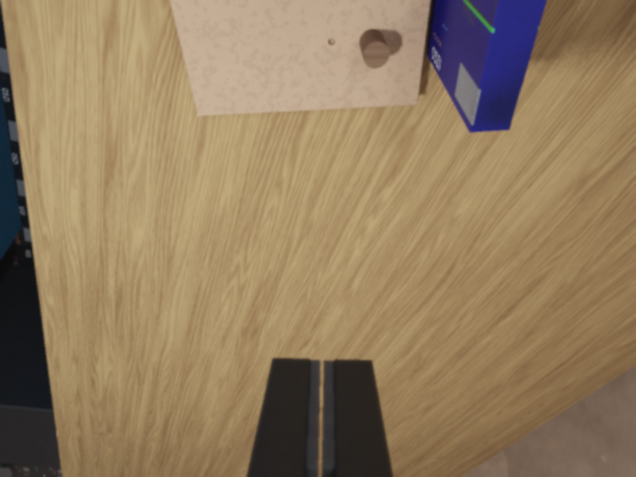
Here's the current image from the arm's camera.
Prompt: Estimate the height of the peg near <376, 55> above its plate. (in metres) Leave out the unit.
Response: 0.022

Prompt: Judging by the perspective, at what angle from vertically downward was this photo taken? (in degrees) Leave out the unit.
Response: 44

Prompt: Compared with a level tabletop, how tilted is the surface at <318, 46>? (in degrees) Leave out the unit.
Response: 0

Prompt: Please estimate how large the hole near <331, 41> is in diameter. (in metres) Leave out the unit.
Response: 0.005

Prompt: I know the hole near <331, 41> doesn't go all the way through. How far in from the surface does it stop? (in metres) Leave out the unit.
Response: 0.003

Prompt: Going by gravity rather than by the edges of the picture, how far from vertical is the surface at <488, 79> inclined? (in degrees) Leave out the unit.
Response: 89

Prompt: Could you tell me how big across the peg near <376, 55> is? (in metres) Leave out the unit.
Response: 0.016

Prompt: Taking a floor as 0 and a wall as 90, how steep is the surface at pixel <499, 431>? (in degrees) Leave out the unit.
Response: 0

